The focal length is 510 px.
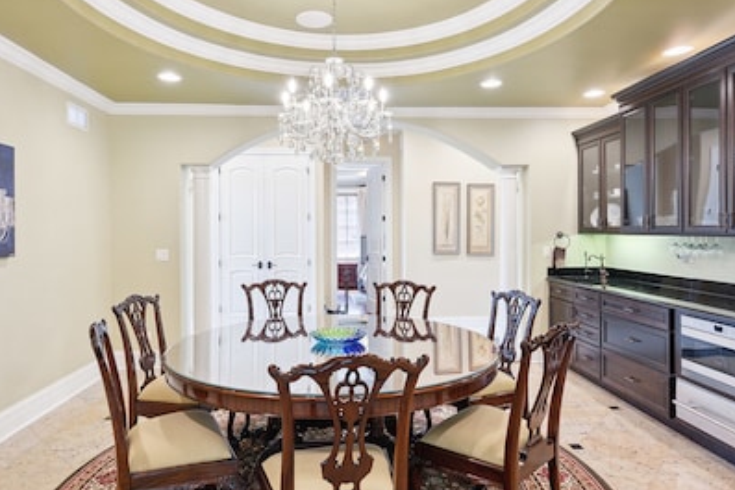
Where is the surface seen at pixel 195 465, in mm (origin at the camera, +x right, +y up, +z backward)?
(-697, -885, -2053)

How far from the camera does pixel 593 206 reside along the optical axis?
5.04 metres

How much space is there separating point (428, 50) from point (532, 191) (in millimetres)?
2011

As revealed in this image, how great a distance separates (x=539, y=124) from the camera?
5.35 metres

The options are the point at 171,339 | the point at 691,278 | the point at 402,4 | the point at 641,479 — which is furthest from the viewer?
the point at 171,339

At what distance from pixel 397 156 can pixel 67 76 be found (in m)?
4.73

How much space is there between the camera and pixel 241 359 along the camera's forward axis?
8.16ft

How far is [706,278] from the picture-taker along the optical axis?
407cm

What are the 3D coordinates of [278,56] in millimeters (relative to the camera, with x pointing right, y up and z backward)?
(-738, 1563, -4141)

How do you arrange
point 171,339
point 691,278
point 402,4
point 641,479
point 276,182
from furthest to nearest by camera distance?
point 276,182 > point 171,339 > point 691,278 > point 402,4 > point 641,479

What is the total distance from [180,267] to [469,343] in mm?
3297

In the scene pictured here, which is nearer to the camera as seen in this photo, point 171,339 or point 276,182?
point 171,339

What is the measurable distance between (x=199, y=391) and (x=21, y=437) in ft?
7.14

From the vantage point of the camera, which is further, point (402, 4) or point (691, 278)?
point (691, 278)

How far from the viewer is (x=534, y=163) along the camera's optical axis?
17.5ft

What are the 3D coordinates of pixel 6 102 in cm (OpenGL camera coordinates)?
(-250, 99, -343)

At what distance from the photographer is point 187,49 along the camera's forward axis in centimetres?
377

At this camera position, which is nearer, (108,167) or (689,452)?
(689,452)

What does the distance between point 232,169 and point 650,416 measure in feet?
16.6

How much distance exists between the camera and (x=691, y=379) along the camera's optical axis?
3369 millimetres

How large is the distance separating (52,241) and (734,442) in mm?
4865

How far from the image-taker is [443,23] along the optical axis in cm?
384

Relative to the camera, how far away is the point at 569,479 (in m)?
2.90
